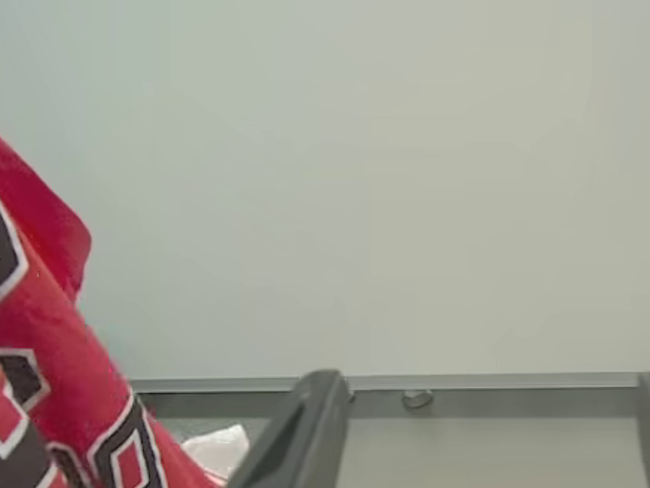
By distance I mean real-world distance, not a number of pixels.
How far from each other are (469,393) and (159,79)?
20.22 inches

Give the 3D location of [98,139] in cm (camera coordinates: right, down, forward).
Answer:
(-23.4, -10.9, 84.8)

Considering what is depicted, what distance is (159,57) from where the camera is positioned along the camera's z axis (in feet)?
2.53

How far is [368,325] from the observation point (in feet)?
2.78

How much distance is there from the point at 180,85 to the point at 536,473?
1.807 ft

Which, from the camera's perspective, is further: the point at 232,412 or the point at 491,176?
the point at 232,412

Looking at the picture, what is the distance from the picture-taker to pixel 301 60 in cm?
72.2

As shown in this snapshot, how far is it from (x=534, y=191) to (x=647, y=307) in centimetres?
17.6

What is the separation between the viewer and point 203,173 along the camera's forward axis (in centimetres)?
82.3

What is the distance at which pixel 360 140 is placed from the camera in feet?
2.44

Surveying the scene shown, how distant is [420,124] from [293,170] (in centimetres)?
14.7

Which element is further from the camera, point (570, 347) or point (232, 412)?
point (232, 412)

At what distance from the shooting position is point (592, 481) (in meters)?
0.72

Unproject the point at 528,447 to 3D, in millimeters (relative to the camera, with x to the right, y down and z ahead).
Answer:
(234, 234, 800)

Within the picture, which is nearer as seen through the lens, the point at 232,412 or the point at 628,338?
the point at 628,338

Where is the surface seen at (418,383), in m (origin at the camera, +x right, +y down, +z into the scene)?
(0.113, 0.167, 0.864)

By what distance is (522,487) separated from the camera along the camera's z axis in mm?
747

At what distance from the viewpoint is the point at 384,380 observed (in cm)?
87.9

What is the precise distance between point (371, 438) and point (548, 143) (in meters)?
0.43

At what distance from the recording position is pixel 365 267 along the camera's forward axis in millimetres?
811

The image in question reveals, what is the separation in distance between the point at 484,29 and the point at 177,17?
0.951 ft
